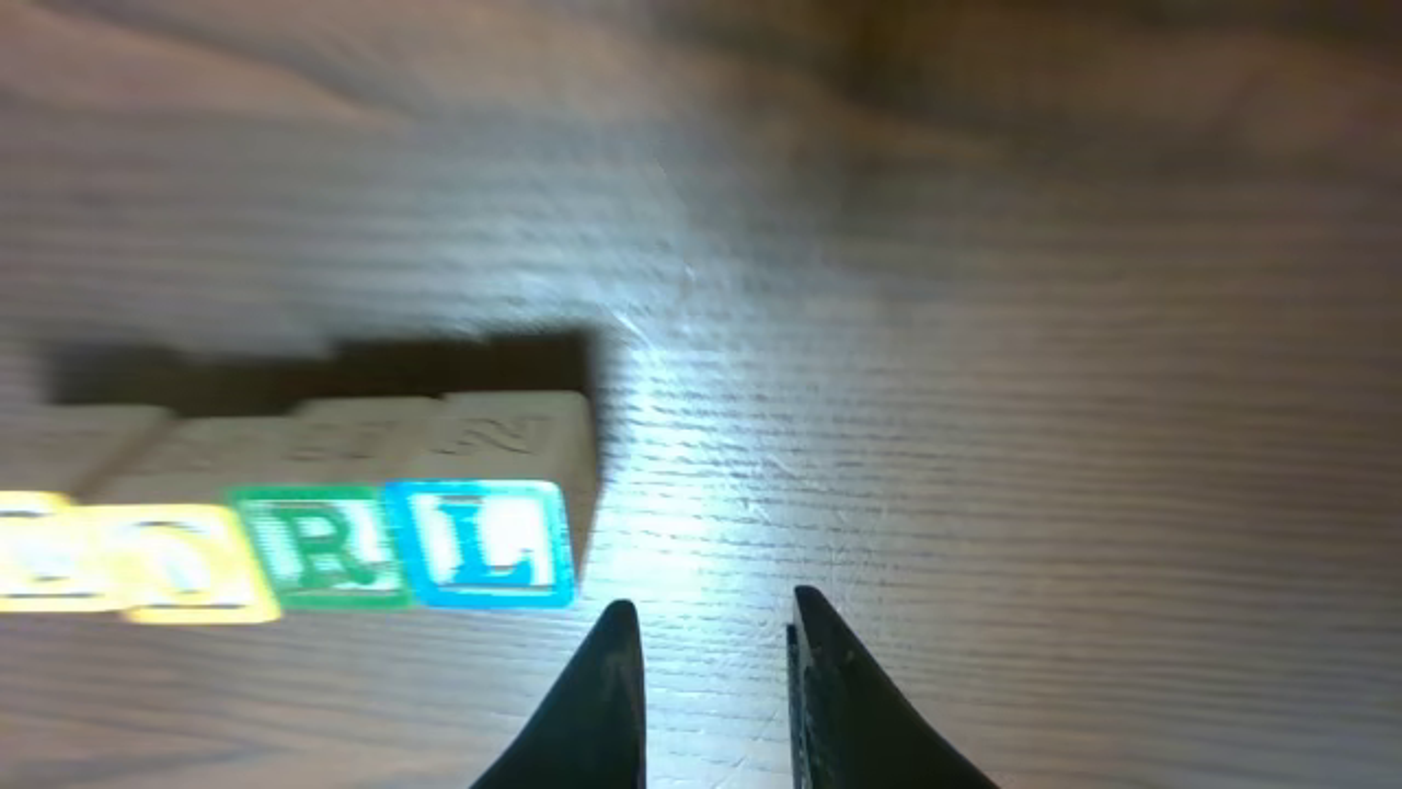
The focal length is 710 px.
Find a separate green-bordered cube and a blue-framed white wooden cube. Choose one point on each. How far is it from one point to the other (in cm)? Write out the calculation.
Separate green-bordered cube: pixel (318, 527), depth ≈ 12.7 cm
Blue-framed white wooden cube: pixel (478, 527), depth ≈ 12.5 cm
Gap across the image ≈ 2.9 cm
Depth gap = 12.7 − 12.5 = 0.2 cm
Distance = √(gap across the image² + depth gap²) = √(2.9² + 0.2²) = 2.9 cm
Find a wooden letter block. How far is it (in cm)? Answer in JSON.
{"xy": [182, 557], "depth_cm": 13.2}
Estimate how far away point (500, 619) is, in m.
0.179
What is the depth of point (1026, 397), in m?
0.142
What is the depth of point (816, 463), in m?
0.152
